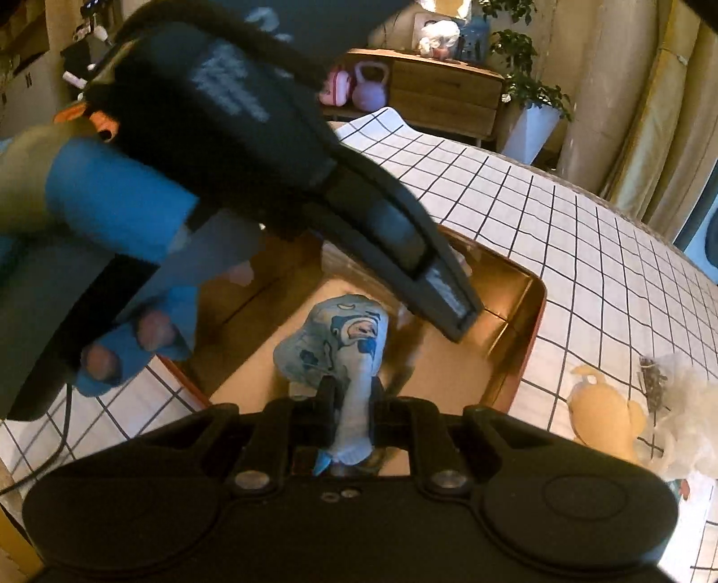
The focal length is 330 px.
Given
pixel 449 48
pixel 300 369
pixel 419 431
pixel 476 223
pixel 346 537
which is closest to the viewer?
pixel 346 537

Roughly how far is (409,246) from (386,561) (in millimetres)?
72

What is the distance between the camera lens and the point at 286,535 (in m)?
0.042

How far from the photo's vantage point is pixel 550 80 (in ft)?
3.718

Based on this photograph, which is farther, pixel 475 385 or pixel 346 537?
pixel 475 385

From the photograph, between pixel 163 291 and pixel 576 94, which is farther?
pixel 576 94

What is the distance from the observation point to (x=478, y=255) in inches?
8.60

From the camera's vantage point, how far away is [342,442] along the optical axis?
3.88 inches

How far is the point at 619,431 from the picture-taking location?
0.154 meters

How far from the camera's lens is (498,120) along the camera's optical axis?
1.303 metres

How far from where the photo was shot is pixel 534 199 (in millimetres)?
382

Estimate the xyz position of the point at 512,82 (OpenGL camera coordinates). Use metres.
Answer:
(0.704, 0.992, -1.110)

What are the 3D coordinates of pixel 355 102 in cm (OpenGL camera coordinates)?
(0.9, 98.4, -140.1)

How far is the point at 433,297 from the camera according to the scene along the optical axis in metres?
0.100

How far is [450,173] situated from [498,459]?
0.408m

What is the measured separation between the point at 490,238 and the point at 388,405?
27.4 cm

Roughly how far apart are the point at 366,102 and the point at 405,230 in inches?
63.02
